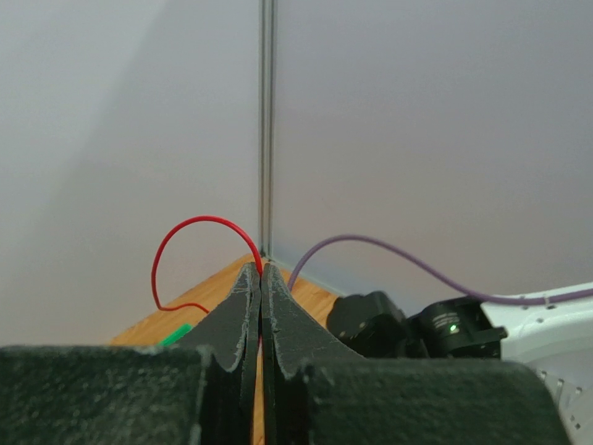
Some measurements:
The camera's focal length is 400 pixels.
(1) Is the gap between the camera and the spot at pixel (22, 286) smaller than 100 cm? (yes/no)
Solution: yes
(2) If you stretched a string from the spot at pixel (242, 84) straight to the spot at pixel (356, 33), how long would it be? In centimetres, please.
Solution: about 28.1 cm
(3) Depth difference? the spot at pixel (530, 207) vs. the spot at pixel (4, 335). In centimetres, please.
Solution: about 10.3 cm
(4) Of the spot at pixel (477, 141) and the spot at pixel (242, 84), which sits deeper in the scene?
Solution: the spot at pixel (242, 84)
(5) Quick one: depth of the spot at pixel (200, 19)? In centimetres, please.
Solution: about 77.9 cm
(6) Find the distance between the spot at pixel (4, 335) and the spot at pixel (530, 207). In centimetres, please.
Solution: about 96.3 cm
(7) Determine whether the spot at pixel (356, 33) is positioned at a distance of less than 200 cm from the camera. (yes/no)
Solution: yes
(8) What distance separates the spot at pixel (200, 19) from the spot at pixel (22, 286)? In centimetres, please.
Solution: about 59.9 cm
